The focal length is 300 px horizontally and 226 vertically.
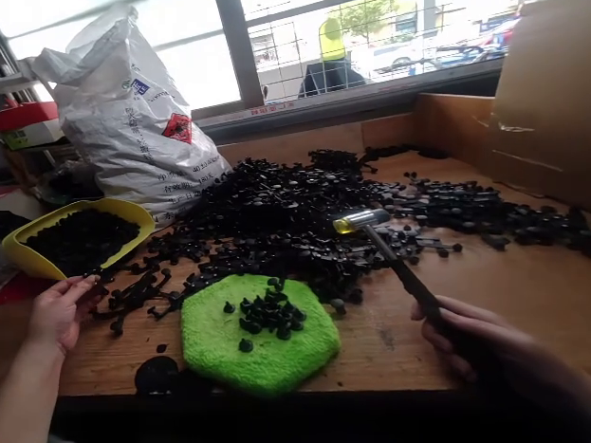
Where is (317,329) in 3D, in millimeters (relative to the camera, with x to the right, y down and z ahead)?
(17, 161, 401)

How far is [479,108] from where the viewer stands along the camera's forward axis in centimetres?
80.5

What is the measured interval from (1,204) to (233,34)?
0.890 meters

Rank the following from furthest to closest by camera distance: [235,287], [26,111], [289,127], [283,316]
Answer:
1. [289,127]
2. [26,111]
3. [235,287]
4. [283,316]

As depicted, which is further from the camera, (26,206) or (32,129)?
(26,206)

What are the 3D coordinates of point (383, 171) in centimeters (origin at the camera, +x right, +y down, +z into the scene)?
(21.6, -18.0, 88.8)

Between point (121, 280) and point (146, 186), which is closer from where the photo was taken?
point (121, 280)

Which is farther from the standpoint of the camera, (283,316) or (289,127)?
(289,127)

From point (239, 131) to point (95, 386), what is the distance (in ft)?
2.781

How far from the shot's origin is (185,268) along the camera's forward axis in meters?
0.535

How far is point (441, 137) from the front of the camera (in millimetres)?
963

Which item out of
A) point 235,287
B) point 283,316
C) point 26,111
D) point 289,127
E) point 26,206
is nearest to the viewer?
point 283,316

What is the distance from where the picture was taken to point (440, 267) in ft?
1.804

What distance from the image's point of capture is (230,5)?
0.664 m

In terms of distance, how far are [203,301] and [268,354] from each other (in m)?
0.124

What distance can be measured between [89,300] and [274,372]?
0.857 ft

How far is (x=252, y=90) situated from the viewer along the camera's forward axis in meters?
0.828

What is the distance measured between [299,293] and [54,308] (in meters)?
0.317

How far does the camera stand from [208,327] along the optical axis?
0.400 metres

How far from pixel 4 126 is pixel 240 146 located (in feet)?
2.241

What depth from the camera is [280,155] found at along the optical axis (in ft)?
3.197

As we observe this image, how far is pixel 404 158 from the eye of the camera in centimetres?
99.8

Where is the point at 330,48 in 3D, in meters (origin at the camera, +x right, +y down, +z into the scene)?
(0.173, -1.054, 1.370)
